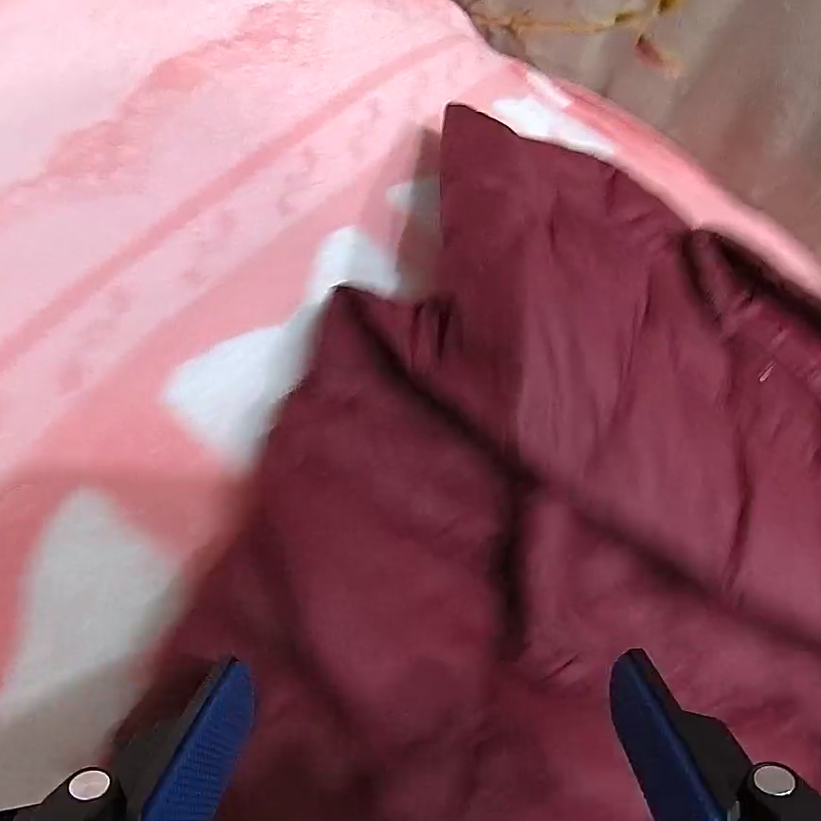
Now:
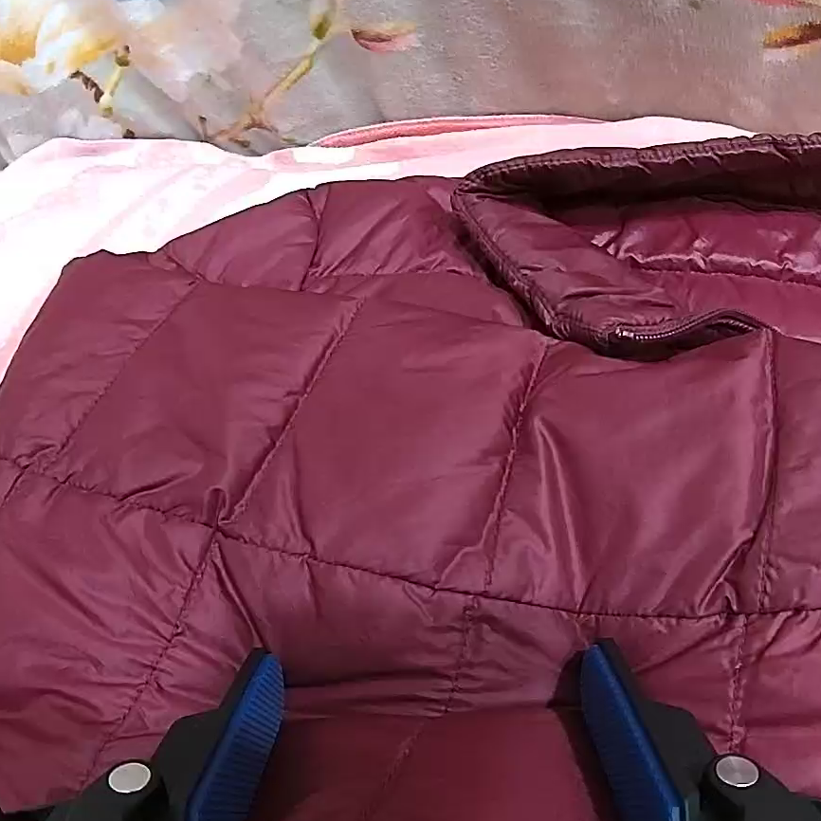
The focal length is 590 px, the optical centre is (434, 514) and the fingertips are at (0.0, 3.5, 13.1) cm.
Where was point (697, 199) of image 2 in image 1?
[790, 307]
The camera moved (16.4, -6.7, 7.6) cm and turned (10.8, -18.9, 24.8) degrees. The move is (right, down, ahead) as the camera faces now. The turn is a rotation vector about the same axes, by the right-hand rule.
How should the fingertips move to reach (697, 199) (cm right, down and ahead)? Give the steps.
Match in image 1: (790, 307)
Lens distortion: too large to triangulate
Depth by eye ≈ 20.0 cm
Right of the camera ≈ 10.8 cm
Down from the camera ≈ -13.0 cm
From the fingertips = (right, down, depth) − fingertips = (10.8, -13.0, 20.0) − (0.0, 3.5, 13.1) = (10.8, -16.5, 6.9) cm
Between the fingers? no
